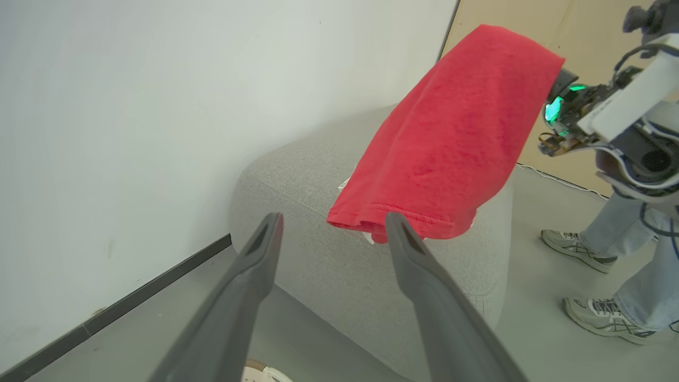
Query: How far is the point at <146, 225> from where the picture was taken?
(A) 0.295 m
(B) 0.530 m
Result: B
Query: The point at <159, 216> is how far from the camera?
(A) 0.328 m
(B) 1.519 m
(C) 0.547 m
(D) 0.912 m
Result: C
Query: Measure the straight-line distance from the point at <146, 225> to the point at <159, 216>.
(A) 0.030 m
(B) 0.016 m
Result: A
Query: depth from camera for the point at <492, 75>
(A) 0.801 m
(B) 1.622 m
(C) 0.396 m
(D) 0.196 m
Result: D
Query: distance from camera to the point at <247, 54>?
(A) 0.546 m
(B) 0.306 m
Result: A
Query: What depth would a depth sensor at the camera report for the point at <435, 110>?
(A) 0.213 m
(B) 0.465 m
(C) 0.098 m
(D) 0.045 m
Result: A
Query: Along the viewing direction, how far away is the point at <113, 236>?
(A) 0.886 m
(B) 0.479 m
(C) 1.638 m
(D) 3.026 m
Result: B
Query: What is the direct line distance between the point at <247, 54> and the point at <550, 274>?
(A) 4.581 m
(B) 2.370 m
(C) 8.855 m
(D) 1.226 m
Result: D
